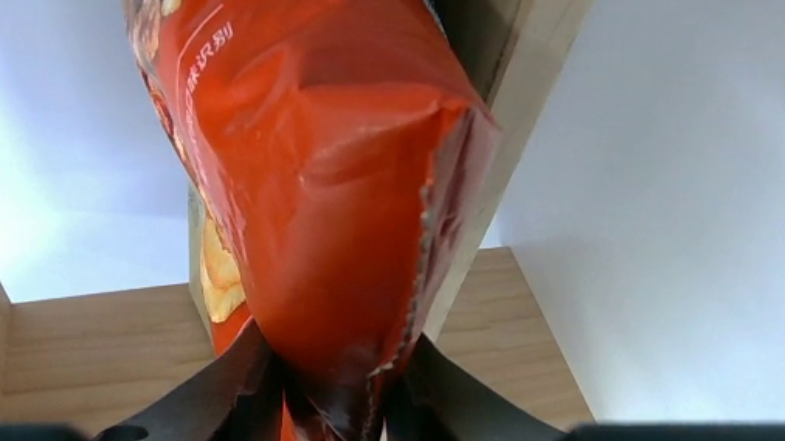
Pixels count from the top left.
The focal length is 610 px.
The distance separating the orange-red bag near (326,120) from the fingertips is 0.085 meters.
